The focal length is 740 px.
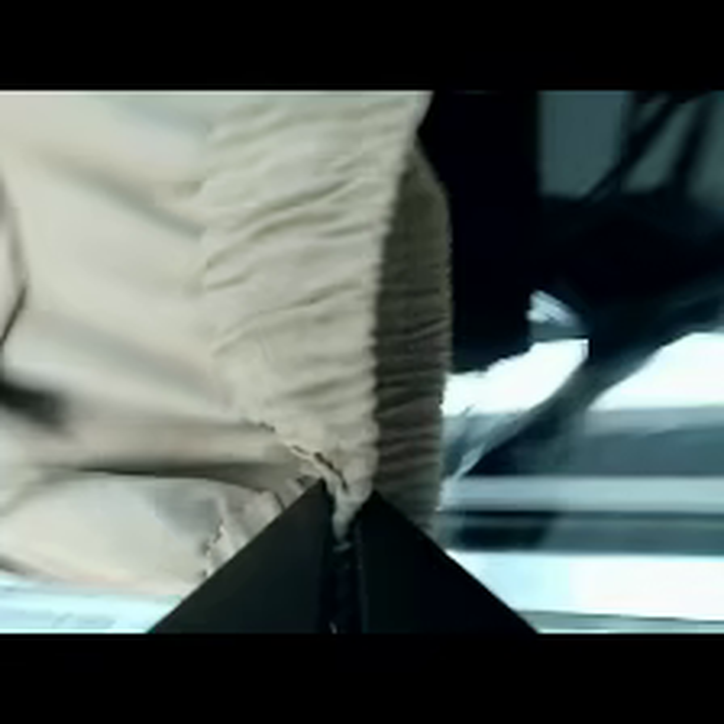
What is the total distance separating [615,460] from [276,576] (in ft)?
0.576

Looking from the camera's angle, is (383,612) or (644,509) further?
(644,509)

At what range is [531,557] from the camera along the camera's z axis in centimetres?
28.1

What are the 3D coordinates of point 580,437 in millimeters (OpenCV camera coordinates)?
(91, 12, 254)

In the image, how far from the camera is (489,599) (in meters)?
0.110

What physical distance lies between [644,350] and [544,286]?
0.038 meters

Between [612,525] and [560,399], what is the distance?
0.172ft

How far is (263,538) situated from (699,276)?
16.2 centimetres

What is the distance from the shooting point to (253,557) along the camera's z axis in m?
0.124

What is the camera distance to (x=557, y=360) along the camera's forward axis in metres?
0.244

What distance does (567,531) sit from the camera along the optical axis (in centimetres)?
27.1

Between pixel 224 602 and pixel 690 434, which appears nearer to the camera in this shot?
pixel 224 602

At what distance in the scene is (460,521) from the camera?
28.4cm

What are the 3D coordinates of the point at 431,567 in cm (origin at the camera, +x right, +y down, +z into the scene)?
(1.9, 2.7, 12.0)

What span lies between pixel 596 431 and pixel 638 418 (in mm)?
14

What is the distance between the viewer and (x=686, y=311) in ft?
0.737

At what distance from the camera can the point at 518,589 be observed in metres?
0.288

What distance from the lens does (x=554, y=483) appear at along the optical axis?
0.265 metres

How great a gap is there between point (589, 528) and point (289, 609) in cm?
19.2

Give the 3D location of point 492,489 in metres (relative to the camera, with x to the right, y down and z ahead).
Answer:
(0.066, 0.032, 0.273)

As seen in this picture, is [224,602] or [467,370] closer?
[224,602]
